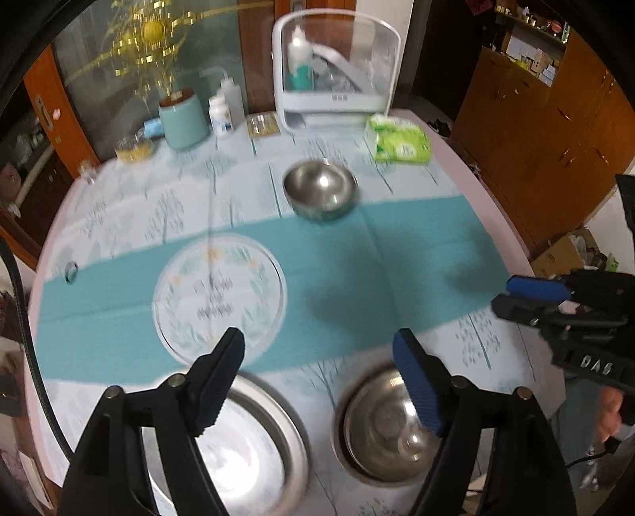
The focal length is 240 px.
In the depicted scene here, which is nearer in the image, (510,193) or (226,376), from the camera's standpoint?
(226,376)

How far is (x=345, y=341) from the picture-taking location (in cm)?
29.4

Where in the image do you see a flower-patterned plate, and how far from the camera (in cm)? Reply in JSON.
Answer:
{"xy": [218, 294], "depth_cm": 31.6}

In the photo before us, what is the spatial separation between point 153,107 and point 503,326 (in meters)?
0.94

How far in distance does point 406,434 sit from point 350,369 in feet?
0.38

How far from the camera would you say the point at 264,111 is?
585 mm

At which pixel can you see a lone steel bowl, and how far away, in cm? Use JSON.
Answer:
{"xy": [320, 191], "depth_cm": 36.8}

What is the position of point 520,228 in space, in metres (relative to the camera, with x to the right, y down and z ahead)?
(1.491, -0.296, 1.290)

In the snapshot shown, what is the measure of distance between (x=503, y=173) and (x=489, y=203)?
4.828 feet

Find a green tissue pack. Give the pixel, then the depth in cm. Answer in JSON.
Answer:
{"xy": [399, 139], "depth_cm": 42.6}

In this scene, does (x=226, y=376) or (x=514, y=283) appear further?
(x=514, y=283)

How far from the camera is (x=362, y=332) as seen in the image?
0.983 feet

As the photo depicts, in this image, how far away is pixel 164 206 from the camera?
0.39m

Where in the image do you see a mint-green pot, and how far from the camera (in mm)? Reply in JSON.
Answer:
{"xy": [183, 119], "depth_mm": 408}

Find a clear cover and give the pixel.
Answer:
(337, 72)

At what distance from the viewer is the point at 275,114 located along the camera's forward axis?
0.54 meters

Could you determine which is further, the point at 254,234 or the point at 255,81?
the point at 255,81

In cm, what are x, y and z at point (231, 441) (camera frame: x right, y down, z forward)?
(-9.6, 19.6, 21.6)

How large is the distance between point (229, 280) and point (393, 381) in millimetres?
251

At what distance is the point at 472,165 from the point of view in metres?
1.53

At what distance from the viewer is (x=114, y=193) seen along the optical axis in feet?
1.35

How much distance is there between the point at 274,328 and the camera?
0.30m
